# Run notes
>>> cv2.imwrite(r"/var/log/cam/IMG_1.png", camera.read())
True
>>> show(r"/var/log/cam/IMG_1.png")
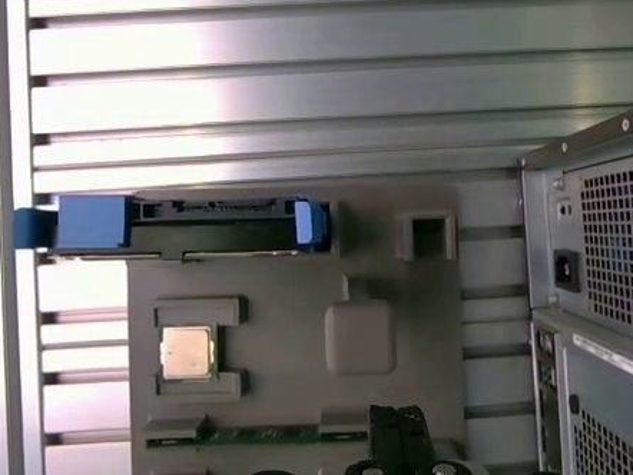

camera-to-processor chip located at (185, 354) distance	366 millimeters
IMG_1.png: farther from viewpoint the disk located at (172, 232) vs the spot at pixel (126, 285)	The spot at pixel (126, 285)
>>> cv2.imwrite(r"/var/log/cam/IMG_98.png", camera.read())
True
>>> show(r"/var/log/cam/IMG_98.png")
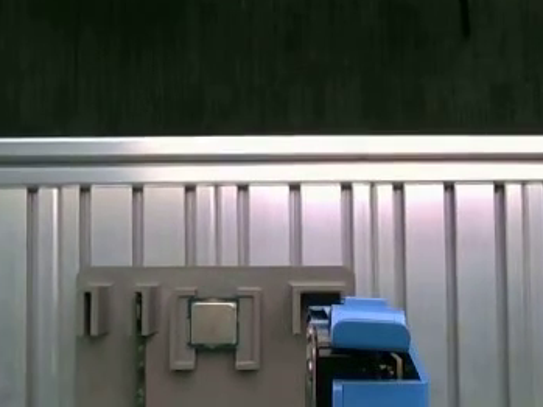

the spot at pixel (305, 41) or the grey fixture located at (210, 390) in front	The grey fixture located at (210, 390)
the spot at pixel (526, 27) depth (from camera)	1318 millimeters
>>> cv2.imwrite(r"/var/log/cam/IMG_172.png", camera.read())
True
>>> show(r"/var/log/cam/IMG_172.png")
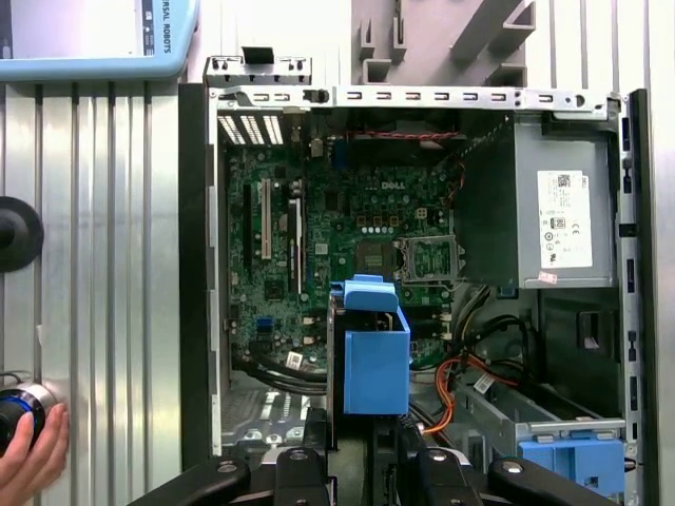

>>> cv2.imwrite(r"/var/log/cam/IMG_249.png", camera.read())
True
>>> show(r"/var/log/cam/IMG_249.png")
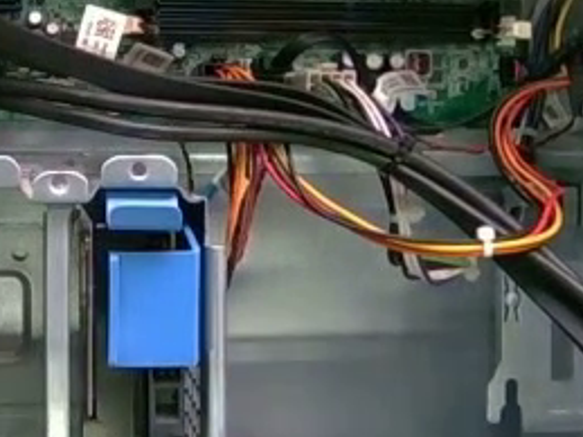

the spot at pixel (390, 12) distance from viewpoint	353 millimeters
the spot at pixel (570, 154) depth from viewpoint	340 millimeters
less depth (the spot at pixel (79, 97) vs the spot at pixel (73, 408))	The spot at pixel (73, 408)
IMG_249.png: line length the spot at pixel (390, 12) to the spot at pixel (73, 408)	212 millimeters
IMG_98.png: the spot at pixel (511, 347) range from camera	450 millimeters
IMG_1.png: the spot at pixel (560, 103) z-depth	369 millimeters
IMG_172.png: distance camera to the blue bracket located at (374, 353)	125 millimeters
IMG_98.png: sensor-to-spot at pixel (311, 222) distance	468 millimeters
